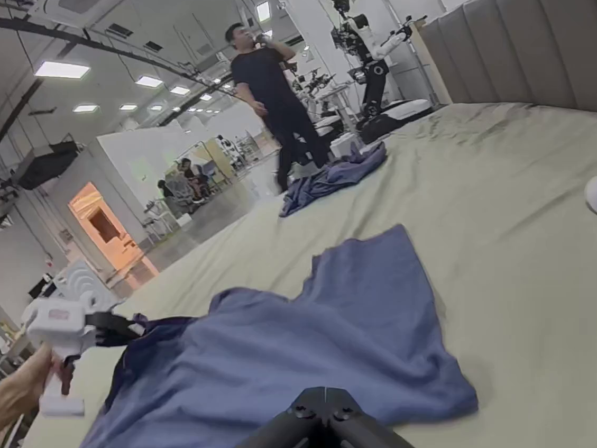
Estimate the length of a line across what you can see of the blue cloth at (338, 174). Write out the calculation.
Actual span ≈ 33.0 cm
Opposite edges: (284, 200), (386, 152)
Span in the image = sqrt((386 - 284)^2 + (200 - 152)^2) = 113 px
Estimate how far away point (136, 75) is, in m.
5.493
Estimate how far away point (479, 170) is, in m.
0.490
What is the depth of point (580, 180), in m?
0.319
